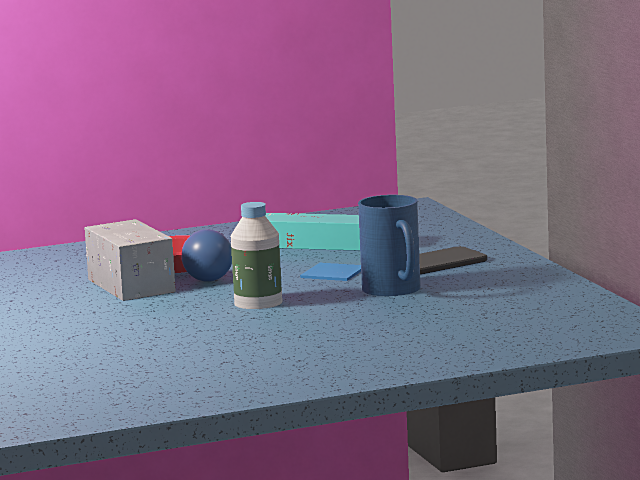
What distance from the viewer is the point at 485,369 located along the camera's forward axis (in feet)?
8.68

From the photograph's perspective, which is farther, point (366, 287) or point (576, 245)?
point (576, 245)

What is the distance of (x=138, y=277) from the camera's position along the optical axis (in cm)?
299.6

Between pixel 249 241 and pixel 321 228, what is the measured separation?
298 millimetres

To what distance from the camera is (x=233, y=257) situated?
2931 mm

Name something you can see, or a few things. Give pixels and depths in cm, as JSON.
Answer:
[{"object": "box", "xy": [130, 259], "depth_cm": 298.6}, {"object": "tile", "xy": [332, 271], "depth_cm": 307.3}]

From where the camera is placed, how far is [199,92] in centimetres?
347.9

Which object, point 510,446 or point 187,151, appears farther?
point 510,446

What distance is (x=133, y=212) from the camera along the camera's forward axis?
3.48m

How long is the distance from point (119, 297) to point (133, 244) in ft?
0.23

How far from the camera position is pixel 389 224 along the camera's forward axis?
293.6 centimetres

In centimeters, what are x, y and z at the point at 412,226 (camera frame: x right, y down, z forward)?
(11.4, -1.7, 295.1)

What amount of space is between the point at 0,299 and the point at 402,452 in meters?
0.91

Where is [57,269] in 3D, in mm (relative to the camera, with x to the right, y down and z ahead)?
(-348, 39, 3163)

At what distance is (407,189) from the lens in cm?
684.8

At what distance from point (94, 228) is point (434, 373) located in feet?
2.04

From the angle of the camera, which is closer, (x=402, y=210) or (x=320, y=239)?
(x=402, y=210)

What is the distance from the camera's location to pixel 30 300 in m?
3.02
